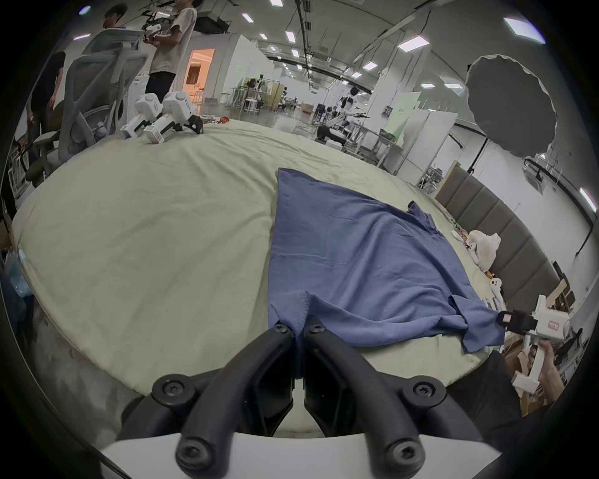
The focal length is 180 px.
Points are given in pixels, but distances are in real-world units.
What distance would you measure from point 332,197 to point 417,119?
4.104 m

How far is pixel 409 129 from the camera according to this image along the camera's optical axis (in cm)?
291.5

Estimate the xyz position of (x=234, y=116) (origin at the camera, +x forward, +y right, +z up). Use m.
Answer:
(3.544, -1.631, 3.084)

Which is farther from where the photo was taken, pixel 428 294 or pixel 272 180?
pixel 272 180

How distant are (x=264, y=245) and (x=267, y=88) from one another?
7391 mm

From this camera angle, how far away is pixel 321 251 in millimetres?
270

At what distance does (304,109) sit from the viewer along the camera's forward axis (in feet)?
18.057

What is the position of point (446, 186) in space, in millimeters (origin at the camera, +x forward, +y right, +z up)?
(1015, 1130, 412)

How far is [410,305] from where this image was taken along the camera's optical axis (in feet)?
0.797

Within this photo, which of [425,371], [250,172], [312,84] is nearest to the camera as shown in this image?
[425,371]

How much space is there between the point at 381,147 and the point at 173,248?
5043 mm

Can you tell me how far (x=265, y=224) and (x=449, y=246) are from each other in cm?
65.7

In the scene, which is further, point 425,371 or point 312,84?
point 312,84

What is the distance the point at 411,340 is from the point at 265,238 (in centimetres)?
26.2

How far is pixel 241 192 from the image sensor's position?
0.317 m

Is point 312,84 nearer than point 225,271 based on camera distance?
No

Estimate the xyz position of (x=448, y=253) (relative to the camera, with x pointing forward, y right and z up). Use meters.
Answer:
(0.473, 0.515, -0.046)

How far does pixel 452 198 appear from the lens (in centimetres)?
94.8

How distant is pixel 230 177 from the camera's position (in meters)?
0.346

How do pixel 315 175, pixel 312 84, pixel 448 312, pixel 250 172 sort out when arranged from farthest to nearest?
pixel 312 84
pixel 315 175
pixel 250 172
pixel 448 312

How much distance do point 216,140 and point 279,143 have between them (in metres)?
0.260

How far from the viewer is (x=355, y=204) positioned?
1.431 feet

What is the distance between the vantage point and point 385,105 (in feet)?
13.345
